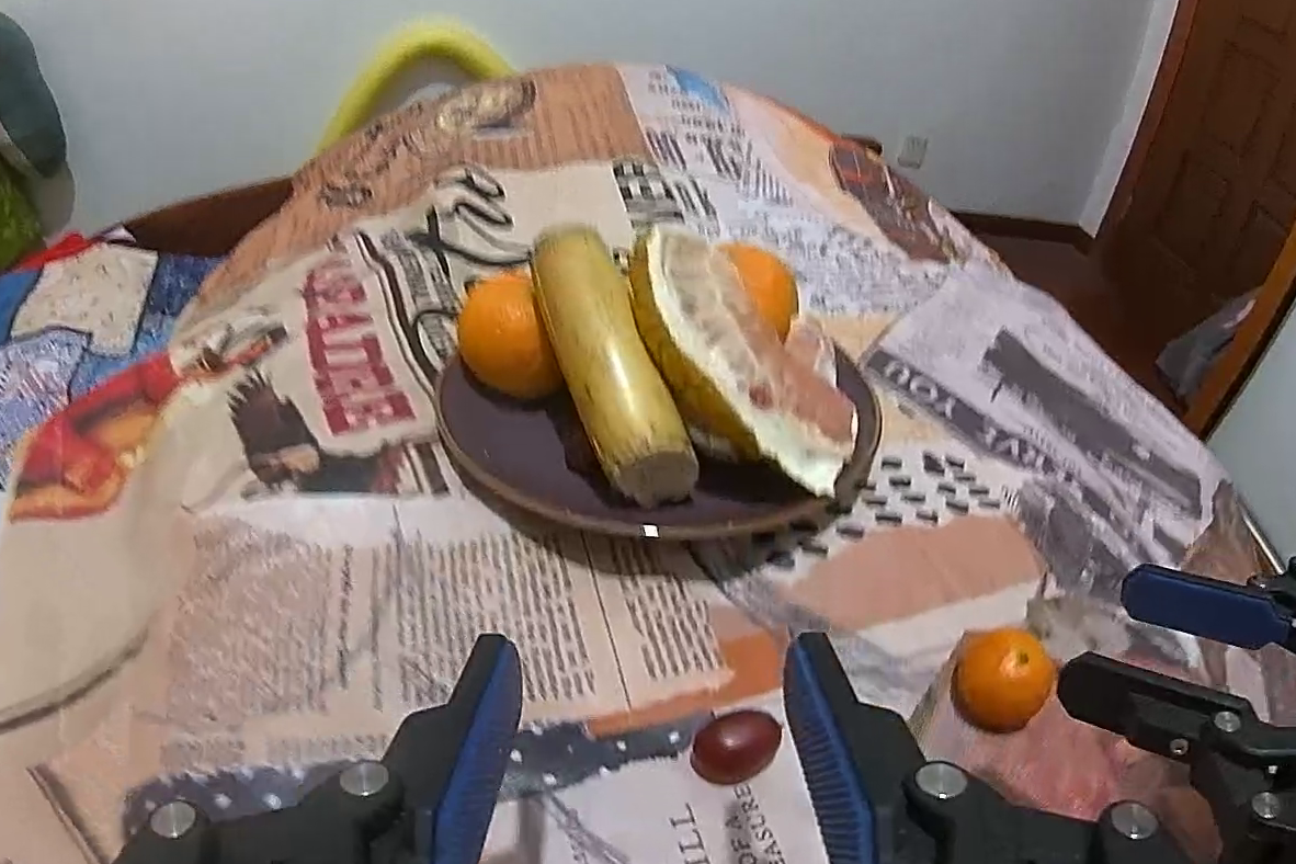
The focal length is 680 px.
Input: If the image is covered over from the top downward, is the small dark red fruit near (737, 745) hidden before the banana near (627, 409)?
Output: no
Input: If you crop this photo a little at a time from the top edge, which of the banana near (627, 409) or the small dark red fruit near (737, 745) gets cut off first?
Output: the banana
